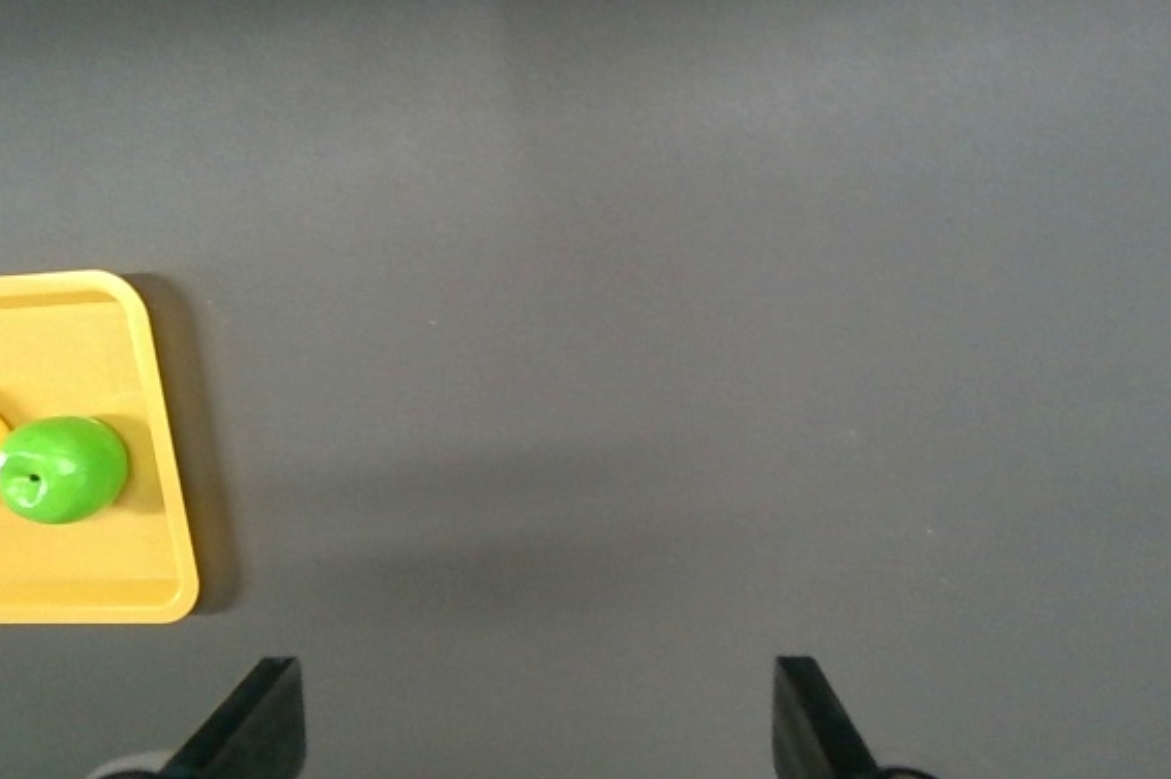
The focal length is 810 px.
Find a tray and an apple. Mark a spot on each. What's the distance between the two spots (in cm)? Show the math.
Tray: at (38, 347), depth ~ 58.9 cm
Apple: at (61, 467), depth ~ 53.7 cm
Gap across the image ~ 9.9 cm
Depth gap = 58.9 - 53.7 = 5.2 cm
Distance = sqrt(gap across the image**2 + depth gap**2) = sqrt(9.9**2 + 5.2**2) = 11.2 cm
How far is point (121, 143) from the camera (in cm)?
54.8
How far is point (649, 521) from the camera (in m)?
0.559
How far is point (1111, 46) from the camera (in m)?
0.459
